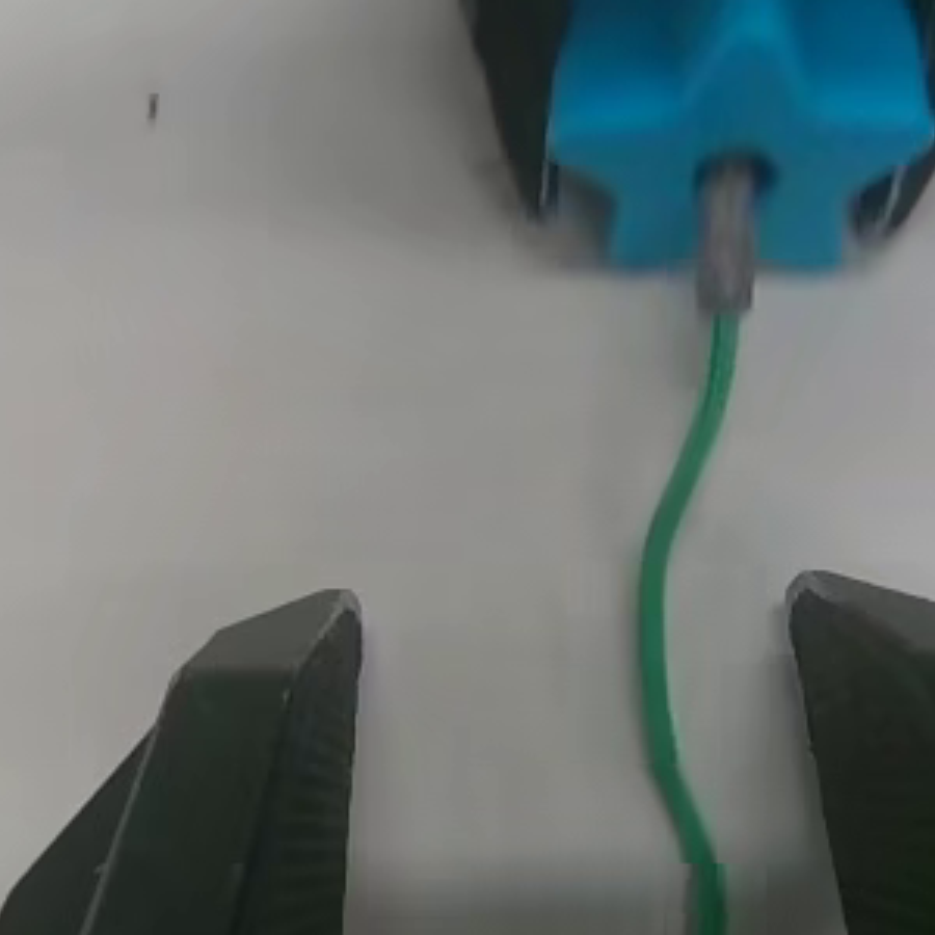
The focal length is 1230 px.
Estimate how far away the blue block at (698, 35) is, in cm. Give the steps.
True span ≈ 2.9 cm
Edges: (567, 33), (916, 40)
Apparent span = √((916 - 567)² + (40 - 33)²) = 349 px
Distance = focal length · true span / apparent span = 1230 · 2.9 / 349 = 10.2 cm
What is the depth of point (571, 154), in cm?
10.6
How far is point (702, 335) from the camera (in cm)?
11.8
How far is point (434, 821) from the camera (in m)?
0.10
